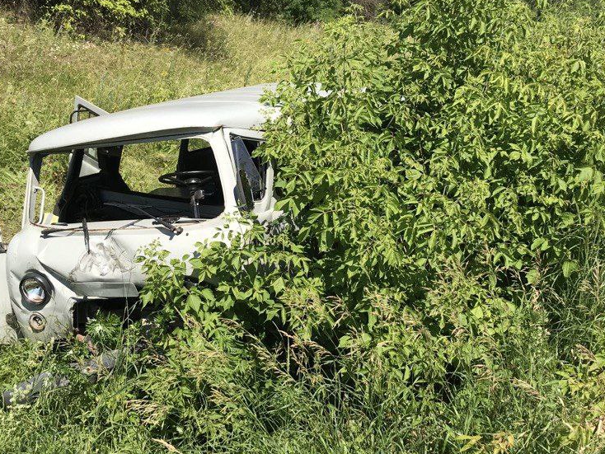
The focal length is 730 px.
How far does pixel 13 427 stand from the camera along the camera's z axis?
4316 millimetres

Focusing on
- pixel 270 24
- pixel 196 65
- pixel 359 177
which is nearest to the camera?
pixel 359 177

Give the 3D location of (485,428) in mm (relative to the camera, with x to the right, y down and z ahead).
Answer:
(850, 936, 3449)

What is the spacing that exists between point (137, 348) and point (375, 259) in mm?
1666

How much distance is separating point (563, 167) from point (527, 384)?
1.68 meters

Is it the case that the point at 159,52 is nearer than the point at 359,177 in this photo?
No

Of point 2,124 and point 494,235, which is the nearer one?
point 494,235

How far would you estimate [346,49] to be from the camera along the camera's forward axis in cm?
458

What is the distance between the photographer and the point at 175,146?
8.80 metres

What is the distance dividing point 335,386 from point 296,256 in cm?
77

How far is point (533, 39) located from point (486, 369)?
8.51 feet

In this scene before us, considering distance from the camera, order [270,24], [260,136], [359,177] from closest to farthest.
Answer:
[359,177], [260,136], [270,24]

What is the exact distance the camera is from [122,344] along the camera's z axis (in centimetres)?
454

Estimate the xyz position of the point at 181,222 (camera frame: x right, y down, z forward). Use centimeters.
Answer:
(-77, -3, 464)

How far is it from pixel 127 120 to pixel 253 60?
1285 centimetres

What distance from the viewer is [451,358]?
381 cm

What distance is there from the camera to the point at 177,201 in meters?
5.28

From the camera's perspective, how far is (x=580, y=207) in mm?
4369

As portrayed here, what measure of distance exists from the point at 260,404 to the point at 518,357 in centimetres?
139

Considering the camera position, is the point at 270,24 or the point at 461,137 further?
the point at 270,24

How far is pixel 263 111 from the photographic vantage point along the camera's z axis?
4.47 m

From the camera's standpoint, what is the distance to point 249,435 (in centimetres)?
398

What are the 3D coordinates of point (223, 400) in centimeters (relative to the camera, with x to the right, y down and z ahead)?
(-42, 92, 390)
